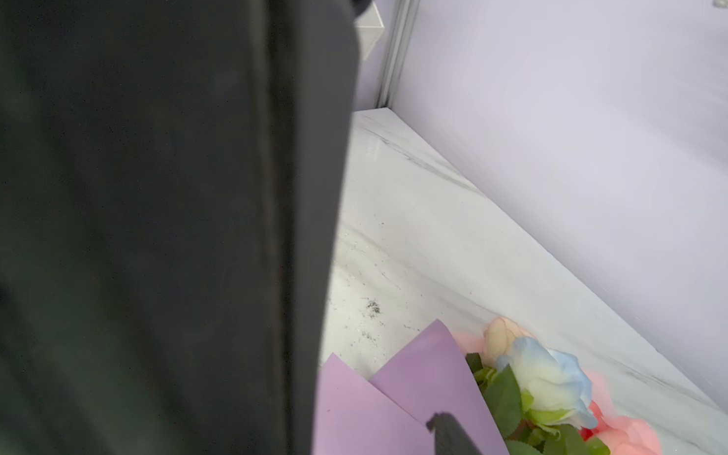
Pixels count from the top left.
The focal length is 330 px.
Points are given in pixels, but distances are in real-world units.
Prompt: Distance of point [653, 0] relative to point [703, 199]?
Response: Point [703, 199] and point [653, 0] sit about 0.215 m from each other.

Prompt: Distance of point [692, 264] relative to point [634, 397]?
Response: Point [634, 397] and point [692, 264] sit about 0.163 m from each other.

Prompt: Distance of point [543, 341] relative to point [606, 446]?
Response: Point [606, 446] and point [543, 341] sit about 0.150 m from each other.

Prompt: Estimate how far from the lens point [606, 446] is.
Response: From the lens, point [606, 446] is about 0.256 m away.

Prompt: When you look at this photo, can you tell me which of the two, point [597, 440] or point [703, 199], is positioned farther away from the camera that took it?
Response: Of the two, point [597, 440] and point [703, 199], the farther is point [703, 199].

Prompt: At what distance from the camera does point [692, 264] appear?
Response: Relative to the camera, point [692, 264] sits at a depth of 0.402 m.

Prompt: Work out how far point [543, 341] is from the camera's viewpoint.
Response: Point [543, 341] appears at a camera distance of 0.400 m.

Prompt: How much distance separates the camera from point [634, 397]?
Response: The depth of point [634, 397] is 0.373 m.

